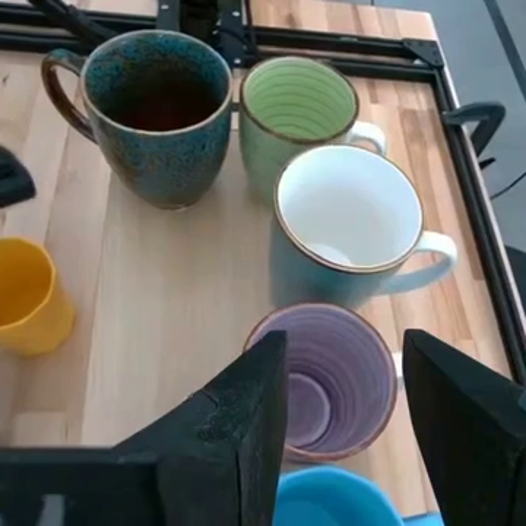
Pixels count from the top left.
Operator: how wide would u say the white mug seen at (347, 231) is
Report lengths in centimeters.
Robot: ~9 cm
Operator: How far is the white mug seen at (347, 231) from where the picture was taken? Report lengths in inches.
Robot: ~11 in
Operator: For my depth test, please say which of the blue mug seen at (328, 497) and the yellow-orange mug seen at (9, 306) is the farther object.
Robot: the yellow-orange mug
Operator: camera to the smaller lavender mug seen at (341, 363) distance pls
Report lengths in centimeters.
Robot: ~29 cm
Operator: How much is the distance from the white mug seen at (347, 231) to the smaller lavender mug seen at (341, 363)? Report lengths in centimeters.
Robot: ~8 cm
